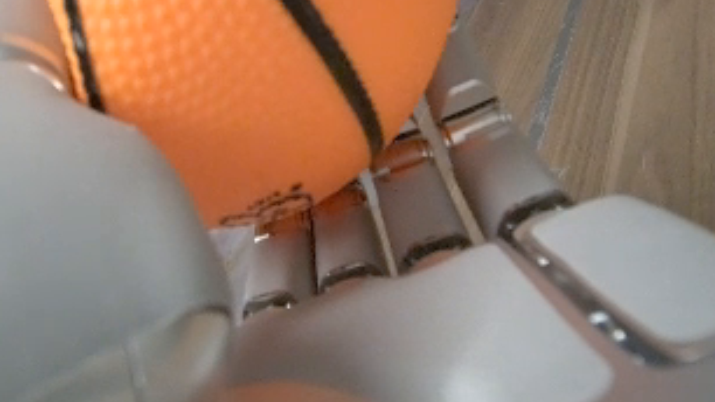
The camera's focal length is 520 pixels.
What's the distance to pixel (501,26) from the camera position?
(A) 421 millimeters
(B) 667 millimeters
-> (B) 667 millimeters
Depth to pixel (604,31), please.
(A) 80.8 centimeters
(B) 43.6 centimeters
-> (B) 43.6 centimeters
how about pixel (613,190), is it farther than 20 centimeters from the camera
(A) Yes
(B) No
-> (A) Yes
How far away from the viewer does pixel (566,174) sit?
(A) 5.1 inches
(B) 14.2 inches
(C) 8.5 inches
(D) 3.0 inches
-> (B) 14.2 inches
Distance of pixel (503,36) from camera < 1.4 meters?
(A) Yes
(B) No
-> (A) Yes
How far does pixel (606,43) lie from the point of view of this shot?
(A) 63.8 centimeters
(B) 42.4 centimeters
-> (B) 42.4 centimeters
